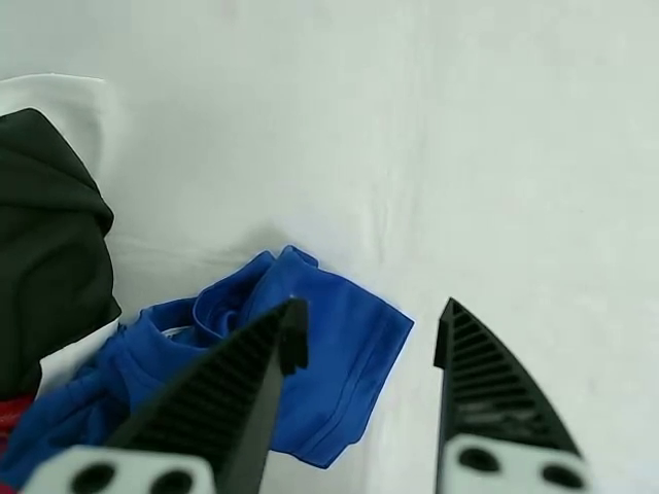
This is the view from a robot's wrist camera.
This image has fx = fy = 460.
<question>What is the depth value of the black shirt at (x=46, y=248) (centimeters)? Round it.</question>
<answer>~22 centimeters.</answer>
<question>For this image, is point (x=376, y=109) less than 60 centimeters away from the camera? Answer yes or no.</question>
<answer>Yes.</answer>
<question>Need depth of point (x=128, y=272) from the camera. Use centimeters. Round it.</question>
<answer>~29 centimeters.</answer>
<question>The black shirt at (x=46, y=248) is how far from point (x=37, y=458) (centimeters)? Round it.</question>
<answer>~9 centimeters.</answer>
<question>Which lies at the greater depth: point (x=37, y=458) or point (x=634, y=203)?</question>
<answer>Point (x=634, y=203).</answer>
